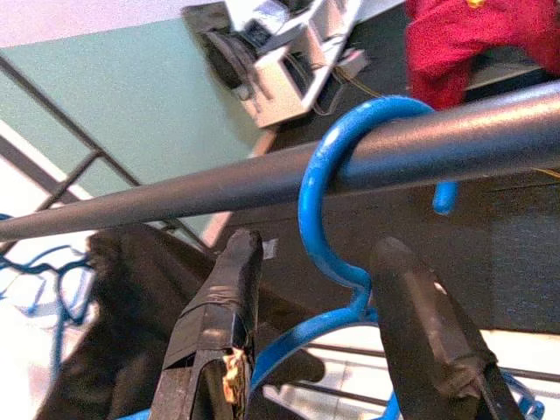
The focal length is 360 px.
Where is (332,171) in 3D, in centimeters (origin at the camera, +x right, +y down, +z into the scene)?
(1.4, -0.9, 9.3)

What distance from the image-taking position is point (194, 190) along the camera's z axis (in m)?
0.138

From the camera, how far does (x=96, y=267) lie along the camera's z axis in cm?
35.5

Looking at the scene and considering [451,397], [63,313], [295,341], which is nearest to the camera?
[451,397]

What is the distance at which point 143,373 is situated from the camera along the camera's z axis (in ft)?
1.151

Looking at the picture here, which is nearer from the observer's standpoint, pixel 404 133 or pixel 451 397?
pixel 451 397

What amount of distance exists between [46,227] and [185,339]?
207 millimetres

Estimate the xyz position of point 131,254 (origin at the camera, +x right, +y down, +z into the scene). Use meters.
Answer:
(-0.162, 0.051, 0.382)

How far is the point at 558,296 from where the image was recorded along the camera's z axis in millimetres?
815

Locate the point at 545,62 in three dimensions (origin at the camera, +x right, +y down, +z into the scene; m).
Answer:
(0.678, -0.370, 0.899)

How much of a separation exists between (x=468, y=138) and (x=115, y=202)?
0.521ft

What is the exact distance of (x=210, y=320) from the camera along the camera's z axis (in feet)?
0.225

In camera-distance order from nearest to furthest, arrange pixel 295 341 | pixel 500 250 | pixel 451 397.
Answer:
pixel 451 397
pixel 295 341
pixel 500 250

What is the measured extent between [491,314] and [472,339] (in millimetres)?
966

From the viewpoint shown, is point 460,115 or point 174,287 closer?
point 460,115

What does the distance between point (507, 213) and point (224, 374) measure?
3.765 feet

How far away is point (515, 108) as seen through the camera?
7.8cm

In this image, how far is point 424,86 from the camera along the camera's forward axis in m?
1.078

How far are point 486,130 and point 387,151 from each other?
0.072 ft

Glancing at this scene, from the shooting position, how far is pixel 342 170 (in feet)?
0.305

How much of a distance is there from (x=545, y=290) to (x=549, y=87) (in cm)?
97.7

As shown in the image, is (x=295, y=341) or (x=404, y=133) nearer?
(x=404, y=133)

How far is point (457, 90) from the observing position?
3.432 feet
